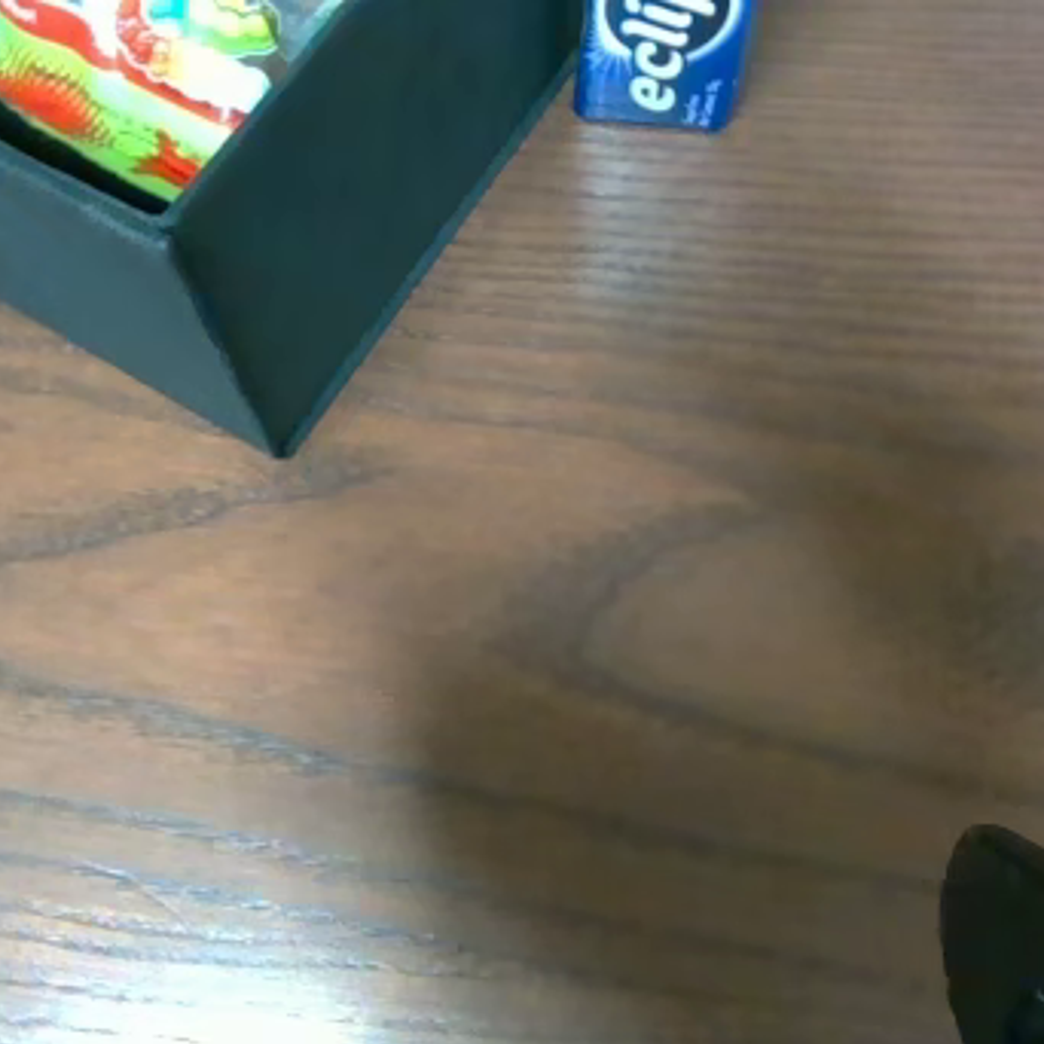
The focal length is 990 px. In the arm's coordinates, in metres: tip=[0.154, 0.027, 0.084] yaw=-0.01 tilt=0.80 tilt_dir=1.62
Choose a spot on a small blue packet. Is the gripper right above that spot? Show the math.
Small blue packet: pixel (651, 74)
Going straight down, the gripper lands at: (480, 918)
Gap right in the image: about 0.040 m
Gap up in the image: about 0.183 m
Image right, in the arm's axes = (cos(yaw), sin(yaw)) = (cos(-0.01), sin(-0.01)) = (1.000, -0.010)
Image up, in the arm's axes = (-sin(yaw), cos(yaw)) = (0.010, 1.000)
Move = gap right * image right + gap up * image up = 0.040 * (1.000, -0.010) + 0.183 * (0.010, 1.000) = (0.042, 0.183) m
Target = tip + move = (0.154, 0.027) + (0.042, 0.183) = (0.196, 0.210) m
Distance to move = sqrt(0.042^2 + 0.183^2) = 0.188 m
Lined up (within 0.02 m)? 0.188 >= 0.02, so no
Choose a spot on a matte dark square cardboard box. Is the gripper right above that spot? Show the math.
Matte dark square cardboard box: pixel (236, 291)
Going straight down, the gripper lands at: (480, 918)
Gap right in the image: about -0.041 m
Gap up in the image: about 0.101 m
Image right, in the arm's axes = (cos(yaw), sin(yaw)) = (cos(-0.01), sin(-0.01)) = (1.000, -0.010)
Image up, in the arm's axes = (-sin(yaw), cos(yaw)) = (0.010, 1.000)
Move = gap right * image right + gap up * image up = -0.041 * (1.000, -0.010) + 0.101 * (0.010, 1.000) = (-0.040, 0.101) m
Target = tip + move = (0.154, 0.027) + (-0.040, 0.101) = (0.114, 0.128) m
Distance to move = sqrt((-0.040)^2 + 0.101^2) = 0.109 m
Lined up (within 0.02 m)? 0.109 >= 0.02, so no
